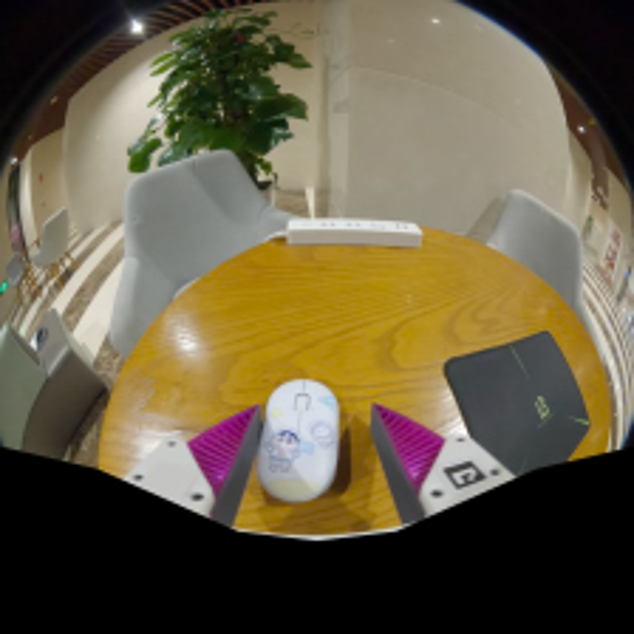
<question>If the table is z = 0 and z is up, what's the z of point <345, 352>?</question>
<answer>0.0 inches</answer>
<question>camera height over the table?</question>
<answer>7.8 inches</answer>
